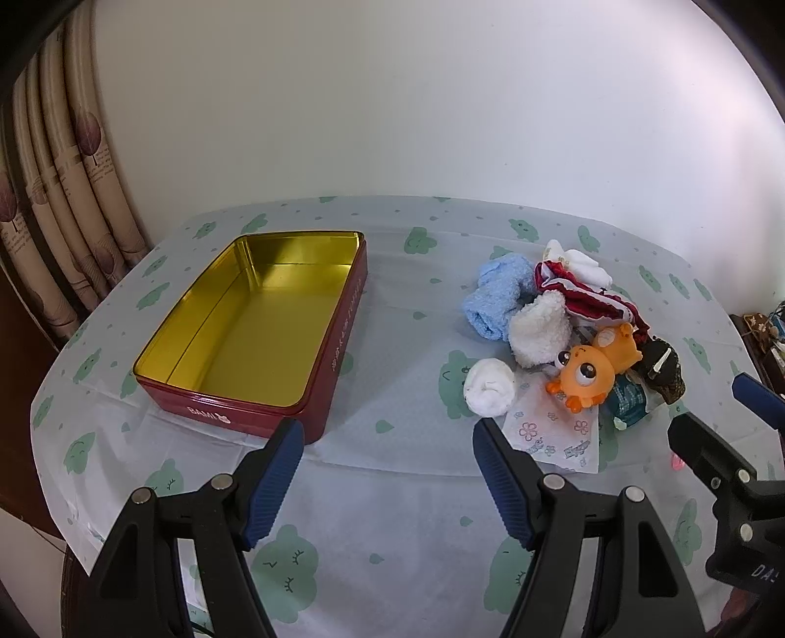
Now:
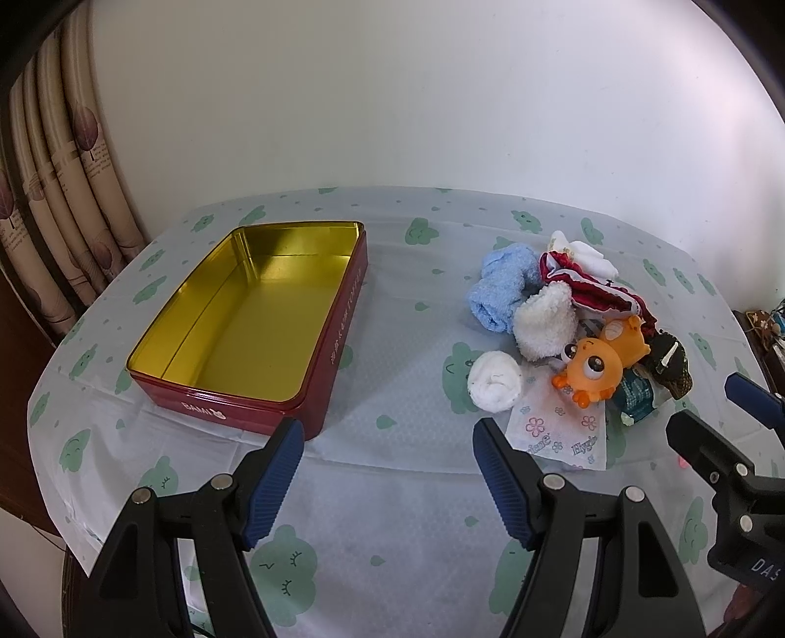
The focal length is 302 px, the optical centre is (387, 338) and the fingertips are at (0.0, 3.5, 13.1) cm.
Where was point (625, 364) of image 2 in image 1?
[617, 370]
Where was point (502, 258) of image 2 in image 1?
[498, 268]
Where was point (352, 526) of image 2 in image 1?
[351, 525]
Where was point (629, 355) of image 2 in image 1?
[621, 361]
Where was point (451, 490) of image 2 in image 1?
[446, 491]
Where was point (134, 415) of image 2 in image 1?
[139, 418]
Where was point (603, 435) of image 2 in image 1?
[596, 439]
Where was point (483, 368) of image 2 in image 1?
[478, 375]
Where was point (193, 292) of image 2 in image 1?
[197, 299]
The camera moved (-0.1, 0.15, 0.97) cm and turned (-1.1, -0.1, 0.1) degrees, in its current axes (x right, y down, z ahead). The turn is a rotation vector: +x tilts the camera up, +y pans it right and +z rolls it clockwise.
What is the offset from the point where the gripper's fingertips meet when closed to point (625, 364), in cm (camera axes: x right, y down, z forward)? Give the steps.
Same point in image 1: (617, 370)
Lens distortion: too large to triangulate
Depth by eye ≈ 18.0 cm
Right of the camera ≈ 18.4 cm
Down from the camera ≈ 2.0 cm
From the fingertips = (right, down, depth) - fingertips = (18.4, 2.0, 18.0) - (0.0, 3.5, 13.1) = (18.4, -1.5, 4.9) cm
Is that point where the fingertips would close? no
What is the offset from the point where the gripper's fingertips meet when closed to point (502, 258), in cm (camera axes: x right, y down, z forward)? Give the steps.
Same point in image 1: (498, 268)
Lens distortion: small
With the camera's turn undone = (498, 268) rotated by (1.1, 0.1, -0.1) degrees = (499, 262)
Disparity in y = 262 - 258 = 4 px, too small to triangulate
Depth by eye ≈ 29.1 cm
Right of the camera ≈ 12.0 cm
Down from the camera ≈ -8.3 cm
From the fingertips = (right, down, depth) - fingertips = (12.0, -8.3, 29.1) - (0.0, 3.5, 13.1) = (12.0, -11.8, 16.0) cm
Is that point where the fingertips would close? no
